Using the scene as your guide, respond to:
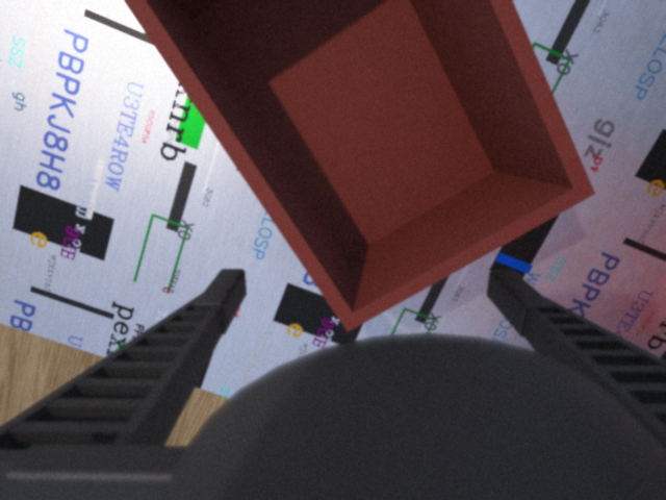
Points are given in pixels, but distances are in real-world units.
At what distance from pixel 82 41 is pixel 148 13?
105 mm

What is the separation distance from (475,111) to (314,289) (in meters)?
0.135

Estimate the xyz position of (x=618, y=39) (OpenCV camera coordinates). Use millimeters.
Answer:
(152, -112, 205)

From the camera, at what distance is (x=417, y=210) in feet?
0.745

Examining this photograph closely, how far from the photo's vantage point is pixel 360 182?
0.222m

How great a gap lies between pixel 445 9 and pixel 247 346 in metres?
0.216

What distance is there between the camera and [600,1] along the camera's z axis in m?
0.200

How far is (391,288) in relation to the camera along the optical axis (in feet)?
0.534

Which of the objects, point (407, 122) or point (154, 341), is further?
point (407, 122)

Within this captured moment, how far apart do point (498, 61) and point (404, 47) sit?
0.070 metres

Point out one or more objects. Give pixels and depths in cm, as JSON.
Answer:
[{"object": "bin", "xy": [377, 130], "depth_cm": 21.4}]

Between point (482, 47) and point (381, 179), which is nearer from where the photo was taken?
point (482, 47)

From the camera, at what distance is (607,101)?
21.4cm

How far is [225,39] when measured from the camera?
20.1 cm

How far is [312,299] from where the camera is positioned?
24.6 cm

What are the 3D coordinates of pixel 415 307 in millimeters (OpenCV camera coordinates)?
(53, 37, 248)

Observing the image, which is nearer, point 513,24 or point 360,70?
point 513,24

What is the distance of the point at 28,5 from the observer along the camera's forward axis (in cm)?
19.9
